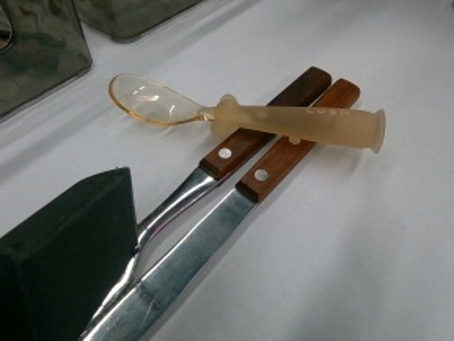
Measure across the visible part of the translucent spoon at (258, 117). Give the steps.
Actual span: about 12.5 cm
Edge pixels: (110, 97), (383, 134)
Span in pixels = sqrt((383 - 110)^2 + (134 - 97)^2) = 275 px
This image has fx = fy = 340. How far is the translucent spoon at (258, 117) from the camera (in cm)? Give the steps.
Depth = focal length * actual span / span in pixels = 340 * 12.5 / 275 = 15.5 cm
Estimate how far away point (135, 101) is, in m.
0.161
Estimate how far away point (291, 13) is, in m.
0.264
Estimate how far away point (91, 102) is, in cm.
17.9
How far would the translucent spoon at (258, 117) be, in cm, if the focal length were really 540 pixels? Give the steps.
Depth = focal length * actual span / span in pixels = 540 * 12.5 / 275 = 24.5 cm
